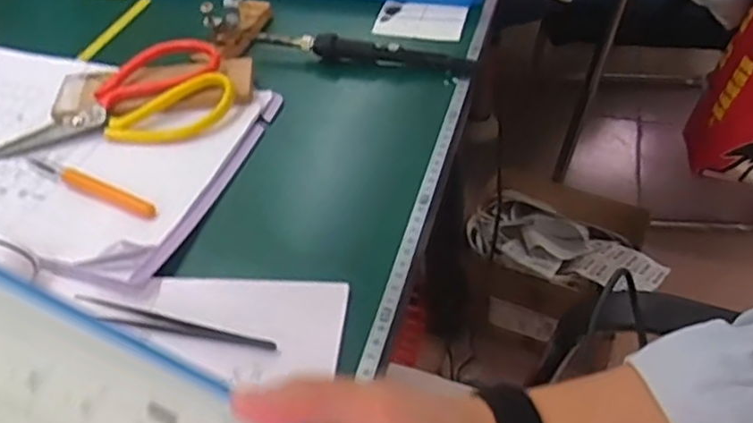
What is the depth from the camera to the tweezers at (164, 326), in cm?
40.1
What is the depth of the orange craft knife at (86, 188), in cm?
49.1
